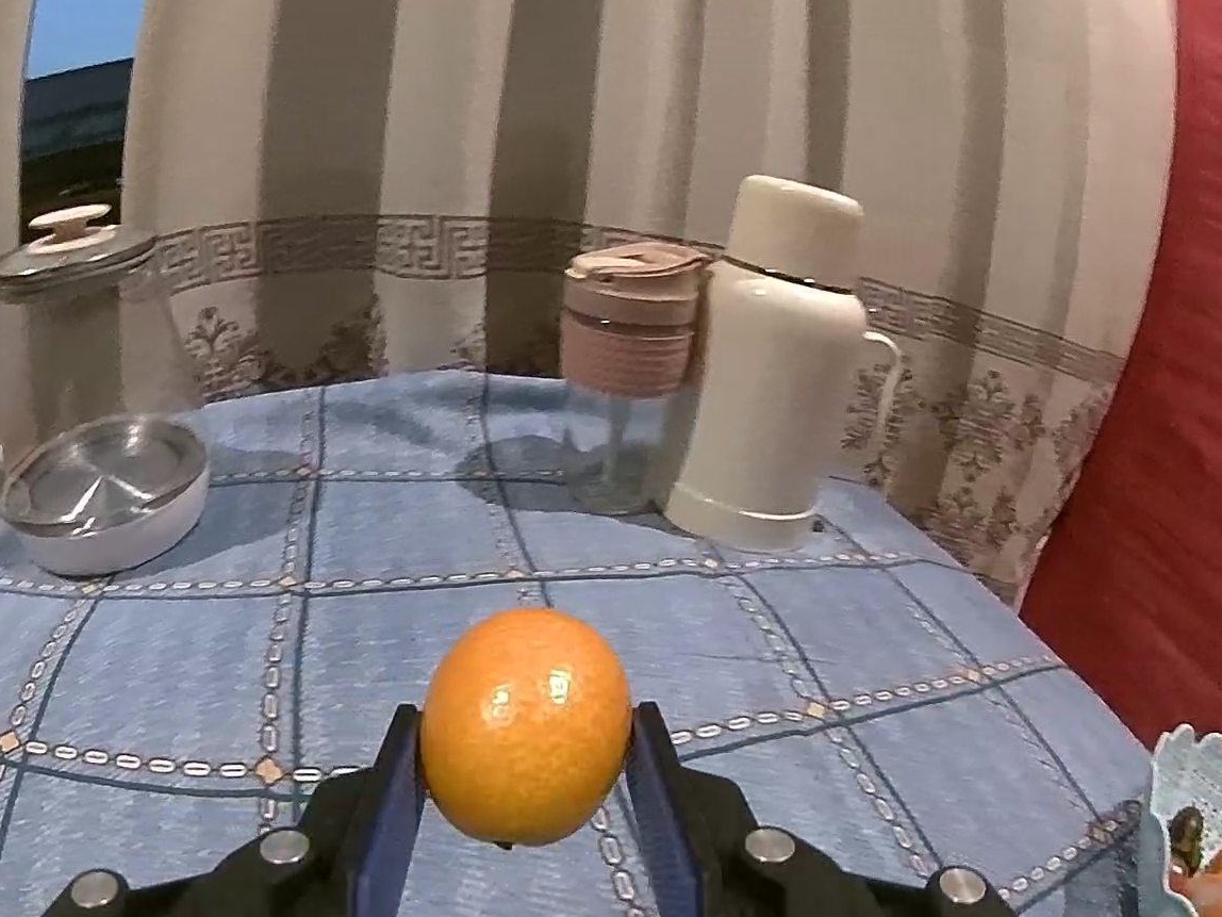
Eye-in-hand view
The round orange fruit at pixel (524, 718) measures 3.5 cm across.
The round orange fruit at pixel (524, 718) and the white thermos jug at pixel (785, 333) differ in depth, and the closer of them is the round orange fruit.
